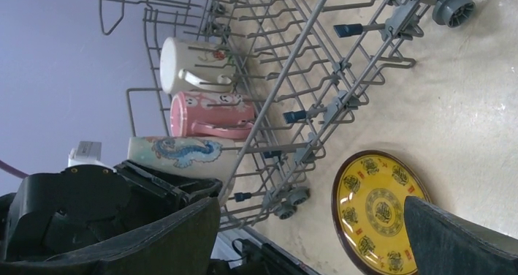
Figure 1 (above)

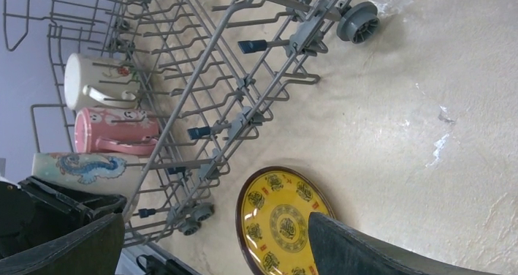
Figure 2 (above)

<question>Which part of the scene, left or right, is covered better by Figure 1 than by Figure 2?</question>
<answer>left</answer>
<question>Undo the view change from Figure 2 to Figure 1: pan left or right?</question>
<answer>right</answer>
